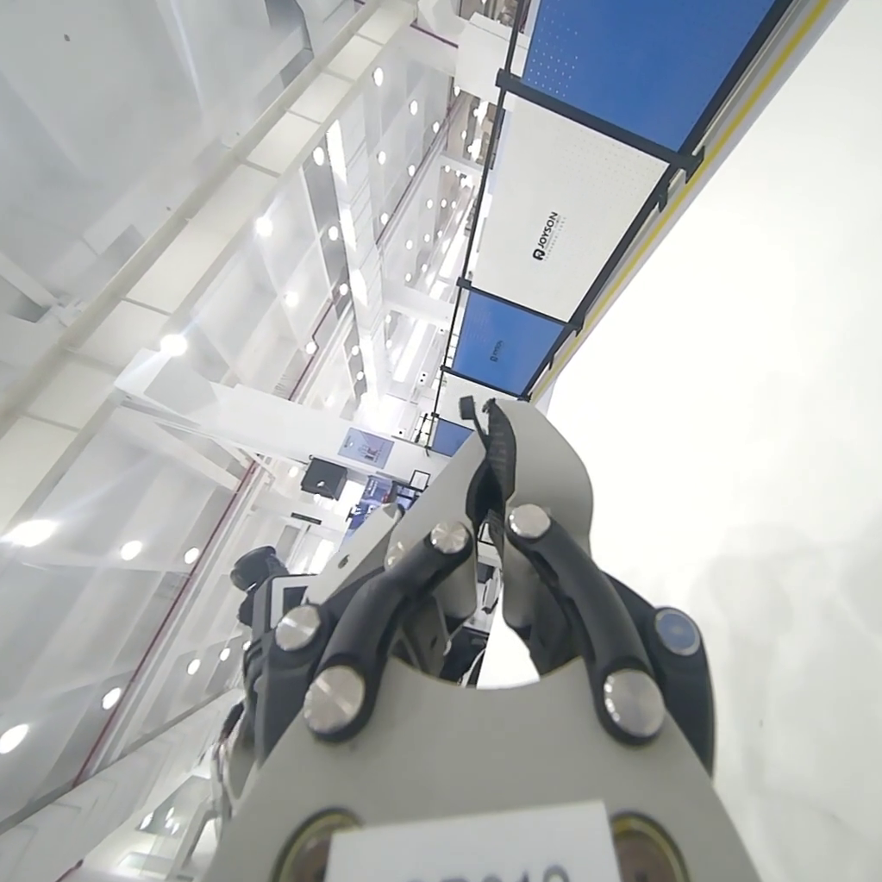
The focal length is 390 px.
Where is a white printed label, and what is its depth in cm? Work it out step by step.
Position in the image: (550, 858)
Edges: (329, 856), (615, 856)
Span in the image = 615 - 329 = 286 px
Actual span ≈ 3.3 cm
Distance from the camera = focal length · actual span / span in the image = 390 · 3.3 / 286 = 4.5 cm
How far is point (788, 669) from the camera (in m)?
0.157
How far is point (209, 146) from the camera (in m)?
3.616
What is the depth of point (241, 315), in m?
4.523
